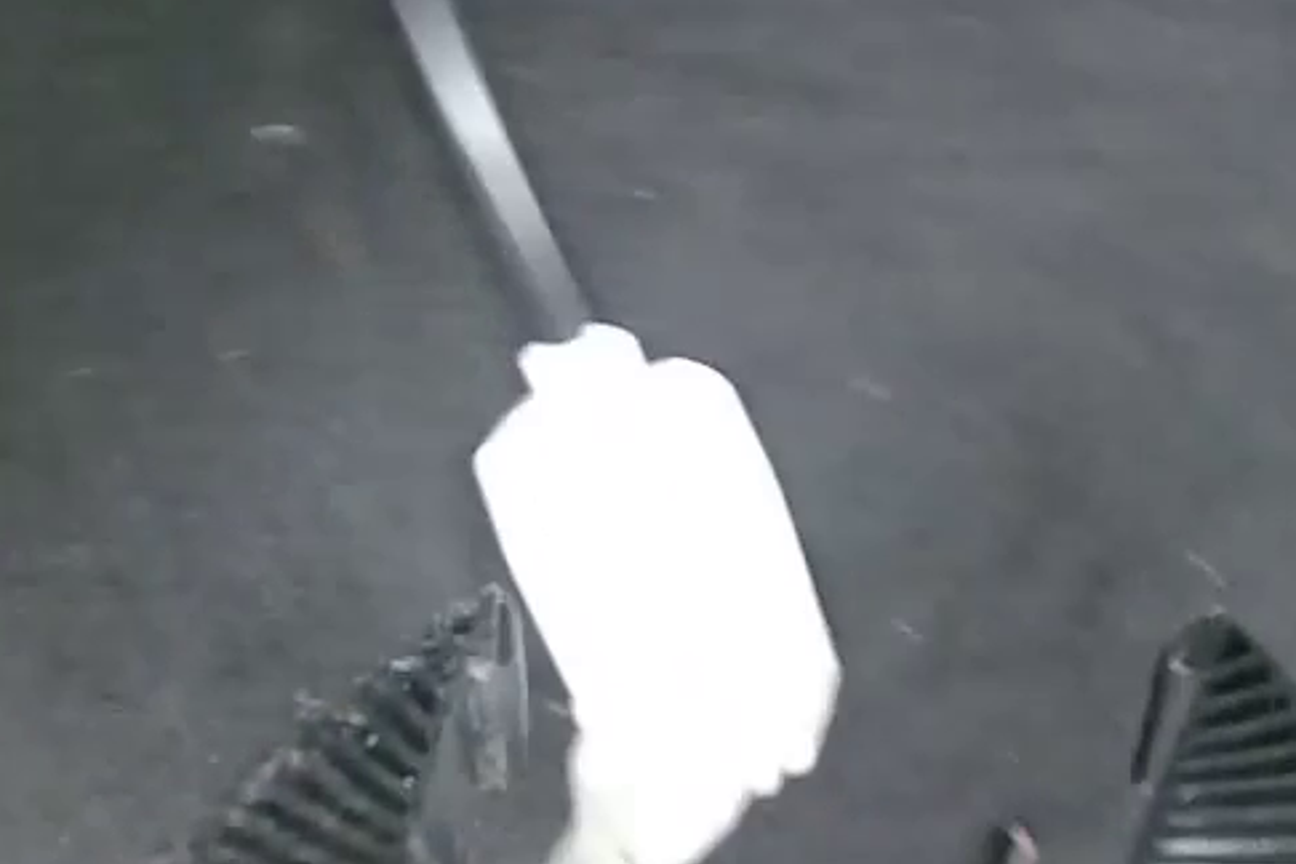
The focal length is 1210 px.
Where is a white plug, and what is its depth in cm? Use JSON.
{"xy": [649, 606], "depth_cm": 16.9}
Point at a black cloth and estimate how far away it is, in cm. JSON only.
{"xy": [1062, 166], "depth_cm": 14.3}
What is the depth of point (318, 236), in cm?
14.8
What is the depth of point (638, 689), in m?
0.17
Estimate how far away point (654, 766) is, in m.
0.18
